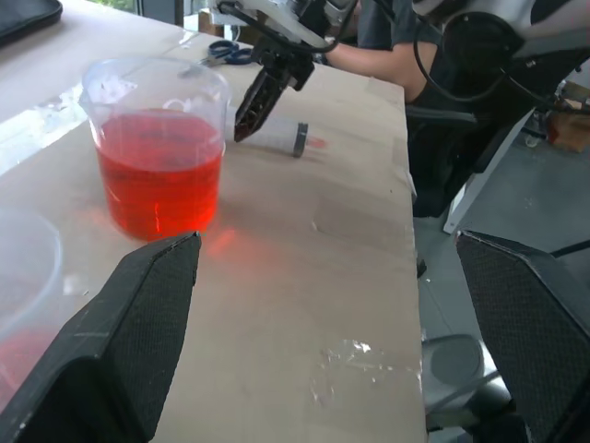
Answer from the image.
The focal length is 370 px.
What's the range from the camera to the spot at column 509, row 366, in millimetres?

About 77 mm.

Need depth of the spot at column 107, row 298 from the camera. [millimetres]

About 65 mm.

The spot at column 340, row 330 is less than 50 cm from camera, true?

Yes.

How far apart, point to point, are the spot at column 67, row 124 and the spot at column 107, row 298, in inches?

About 13.6 in.

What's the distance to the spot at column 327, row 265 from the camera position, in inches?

About 11.1 in.

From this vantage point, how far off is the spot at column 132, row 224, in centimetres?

About 25.4 cm.

